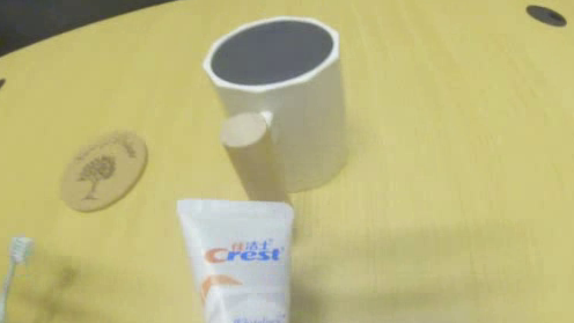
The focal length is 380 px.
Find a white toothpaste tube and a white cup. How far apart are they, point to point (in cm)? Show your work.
White toothpaste tube: at (243, 300), depth: about 12.2 cm
White cup: at (285, 97), depth: about 17.5 cm
Offset across the image: about 9.6 cm
Depth offset = 17.5 - 12.2 = 5.3 cm
Distance = sqrt(offset across the image^2 + depth offset^2) = sqrt(9.6^2 + 5.3^2) = 11.0 cm
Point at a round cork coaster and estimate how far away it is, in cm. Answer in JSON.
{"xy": [103, 169], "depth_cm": 30.5}
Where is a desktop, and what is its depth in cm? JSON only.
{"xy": [525, 219], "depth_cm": 18.8}
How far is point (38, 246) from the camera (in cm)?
28.3
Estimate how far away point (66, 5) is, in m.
0.601
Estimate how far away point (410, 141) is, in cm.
24.6
